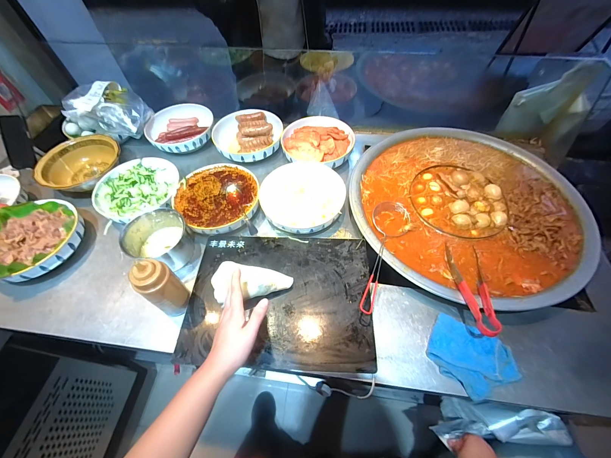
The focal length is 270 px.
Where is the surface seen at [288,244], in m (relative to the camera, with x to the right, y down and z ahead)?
(-0.043, 0.038, 0.661)

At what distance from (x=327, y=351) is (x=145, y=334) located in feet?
1.30

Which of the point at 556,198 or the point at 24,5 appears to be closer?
the point at 556,198

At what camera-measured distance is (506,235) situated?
2.114ft

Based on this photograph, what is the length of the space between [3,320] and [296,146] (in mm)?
818

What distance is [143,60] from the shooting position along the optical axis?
937 millimetres

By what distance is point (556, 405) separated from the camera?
486 mm

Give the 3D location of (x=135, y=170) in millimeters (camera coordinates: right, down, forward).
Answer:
(-508, -174, 792)

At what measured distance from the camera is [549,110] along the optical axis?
0.83 m

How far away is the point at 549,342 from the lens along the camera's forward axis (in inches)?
21.28

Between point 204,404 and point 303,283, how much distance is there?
30.0cm

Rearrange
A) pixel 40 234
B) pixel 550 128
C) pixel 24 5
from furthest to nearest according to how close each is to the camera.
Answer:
pixel 24 5 > pixel 550 128 > pixel 40 234

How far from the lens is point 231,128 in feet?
2.98

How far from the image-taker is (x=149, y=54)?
3.115 feet

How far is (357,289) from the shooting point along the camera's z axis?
0.59 m

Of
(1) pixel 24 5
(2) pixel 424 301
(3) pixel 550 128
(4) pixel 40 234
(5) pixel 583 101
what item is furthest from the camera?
(1) pixel 24 5

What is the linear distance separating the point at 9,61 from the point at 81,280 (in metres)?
0.89

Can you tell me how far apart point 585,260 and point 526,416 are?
0.37 meters

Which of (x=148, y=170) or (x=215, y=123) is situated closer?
(x=148, y=170)

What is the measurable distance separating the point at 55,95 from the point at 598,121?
3.09 metres

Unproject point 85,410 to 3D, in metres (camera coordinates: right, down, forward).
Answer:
(-0.703, 0.582, 0.847)

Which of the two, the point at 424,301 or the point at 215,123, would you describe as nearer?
the point at 424,301

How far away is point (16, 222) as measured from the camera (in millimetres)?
685
